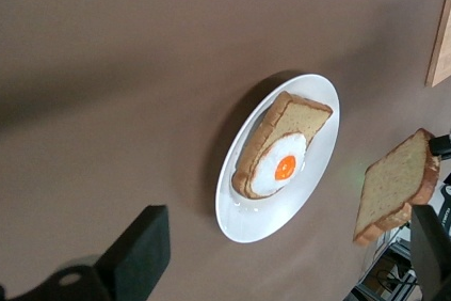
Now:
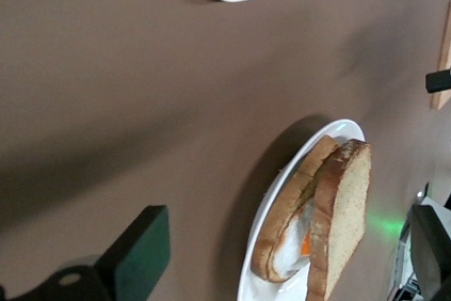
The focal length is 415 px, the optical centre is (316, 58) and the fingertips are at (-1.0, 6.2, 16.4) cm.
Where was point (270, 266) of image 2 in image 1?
[248, 190]
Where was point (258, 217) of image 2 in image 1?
[234, 152]
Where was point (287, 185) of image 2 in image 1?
[254, 132]
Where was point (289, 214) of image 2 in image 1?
[257, 155]
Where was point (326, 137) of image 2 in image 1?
[284, 93]
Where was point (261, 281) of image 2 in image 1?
[243, 198]
